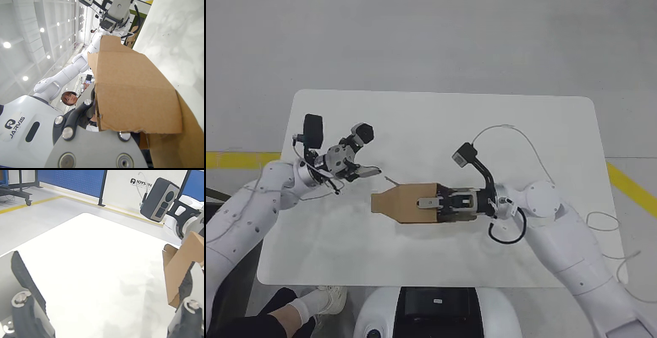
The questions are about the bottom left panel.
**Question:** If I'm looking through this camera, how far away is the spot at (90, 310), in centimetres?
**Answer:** Maybe 32cm.

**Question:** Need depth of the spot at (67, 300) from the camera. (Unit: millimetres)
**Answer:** The camera is 332mm from the spot at (67, 300).

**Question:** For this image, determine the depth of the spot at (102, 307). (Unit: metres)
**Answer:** Looks like 0.34m.

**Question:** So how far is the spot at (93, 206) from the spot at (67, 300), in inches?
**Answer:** 121in or so.

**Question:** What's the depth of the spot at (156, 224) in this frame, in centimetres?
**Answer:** 310cm, roughly.

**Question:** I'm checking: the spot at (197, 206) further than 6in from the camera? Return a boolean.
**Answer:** true

